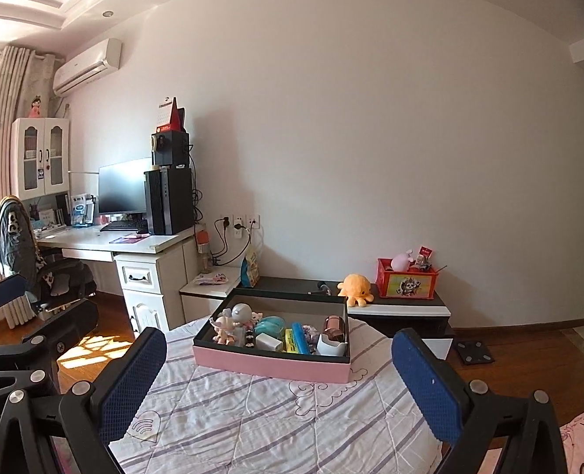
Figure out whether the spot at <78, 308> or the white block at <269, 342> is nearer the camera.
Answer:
The spot at <78, 308>
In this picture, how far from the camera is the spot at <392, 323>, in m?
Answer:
About 1.282 m
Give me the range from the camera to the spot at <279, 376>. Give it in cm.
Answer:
About 42.7 cm
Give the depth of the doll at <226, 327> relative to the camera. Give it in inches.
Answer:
About 18.6 in
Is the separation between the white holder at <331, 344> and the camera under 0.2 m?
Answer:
Nope
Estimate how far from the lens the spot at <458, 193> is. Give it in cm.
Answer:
About 143.3 cm
